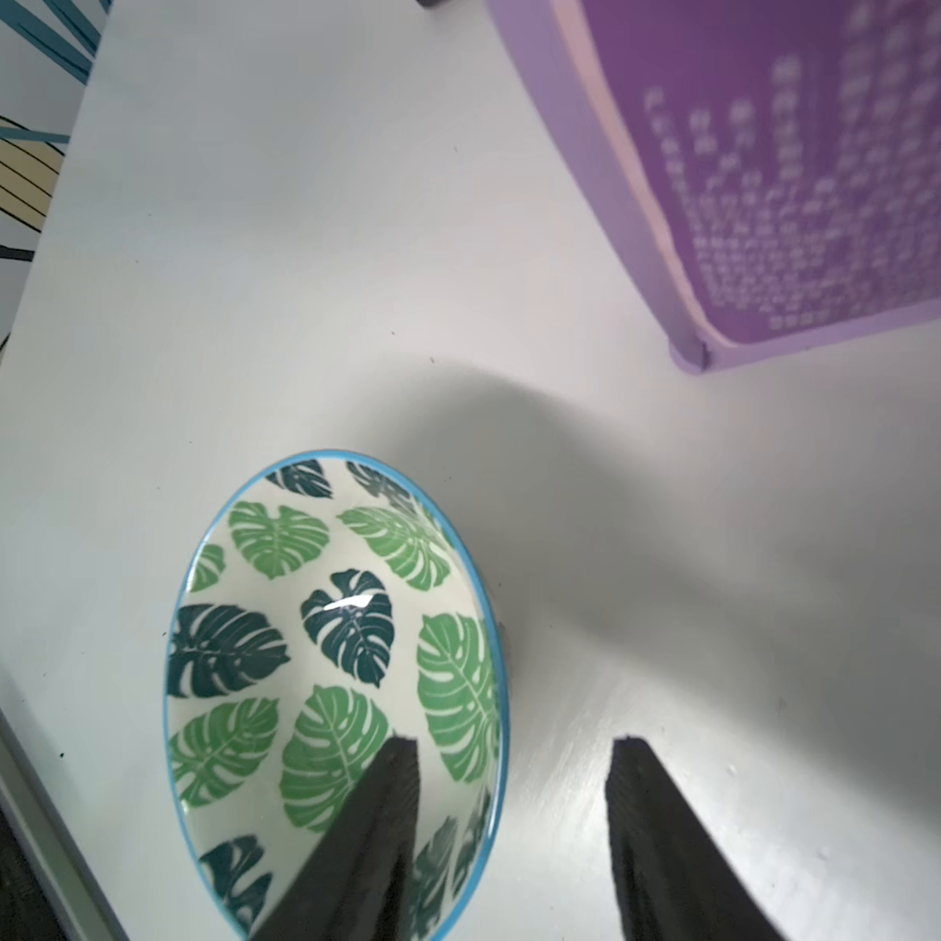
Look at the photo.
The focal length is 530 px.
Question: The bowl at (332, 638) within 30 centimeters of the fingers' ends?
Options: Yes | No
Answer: Yes

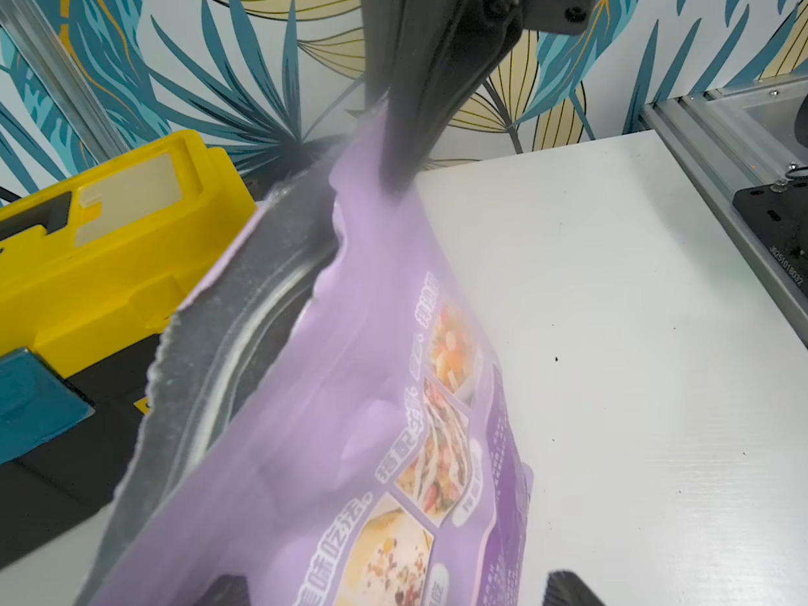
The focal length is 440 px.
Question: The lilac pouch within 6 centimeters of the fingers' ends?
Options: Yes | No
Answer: Yes

